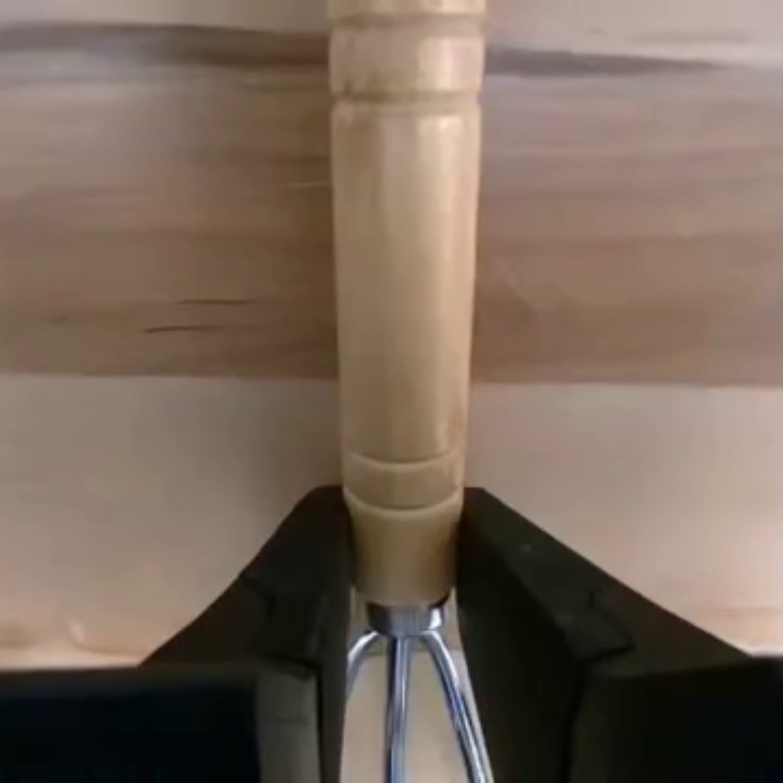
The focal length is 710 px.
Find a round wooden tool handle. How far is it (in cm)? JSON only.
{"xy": [407, 42], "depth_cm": 7.1}
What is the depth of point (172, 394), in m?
0.091
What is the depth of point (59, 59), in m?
0.076
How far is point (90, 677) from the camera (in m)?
0.035
